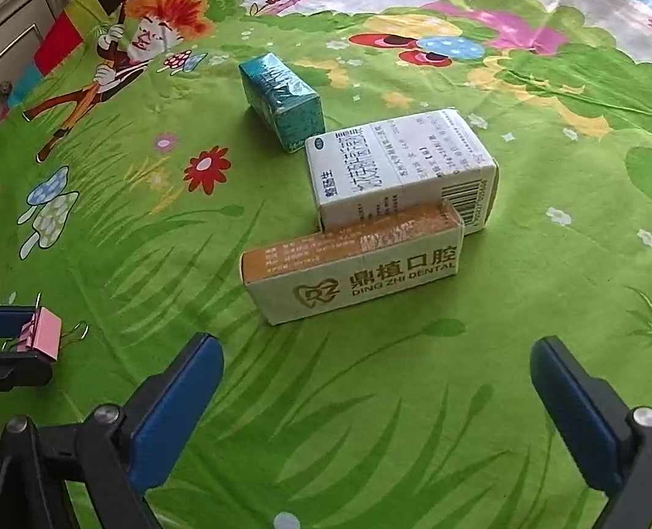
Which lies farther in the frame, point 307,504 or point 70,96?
point 70,96

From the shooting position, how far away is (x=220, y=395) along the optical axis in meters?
0.14

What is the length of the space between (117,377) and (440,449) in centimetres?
14.3

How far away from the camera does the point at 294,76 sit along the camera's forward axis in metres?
0.20

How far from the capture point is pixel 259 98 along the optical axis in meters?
0.20

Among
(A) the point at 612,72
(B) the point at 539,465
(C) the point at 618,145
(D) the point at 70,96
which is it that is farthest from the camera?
(D) the point at 70,96

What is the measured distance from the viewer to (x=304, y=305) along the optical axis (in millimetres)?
143

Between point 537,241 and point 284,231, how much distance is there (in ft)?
0.38

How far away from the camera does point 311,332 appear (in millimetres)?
148

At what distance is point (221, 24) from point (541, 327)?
0.43 m

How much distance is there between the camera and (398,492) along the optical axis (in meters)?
0.11

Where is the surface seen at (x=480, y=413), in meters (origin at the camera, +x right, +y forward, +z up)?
(0.053, 0.118, -0.054)

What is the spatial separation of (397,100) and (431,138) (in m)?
0.10

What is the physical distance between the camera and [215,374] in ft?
0.36

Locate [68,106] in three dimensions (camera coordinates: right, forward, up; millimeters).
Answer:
(-299, 323, 163)

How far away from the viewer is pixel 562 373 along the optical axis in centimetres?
8.0

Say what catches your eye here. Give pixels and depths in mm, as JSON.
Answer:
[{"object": "white box", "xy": [403, 170], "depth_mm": 128}, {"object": "orange box", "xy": [354, 268], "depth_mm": 129}]

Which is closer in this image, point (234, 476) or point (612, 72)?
point (234, 476)
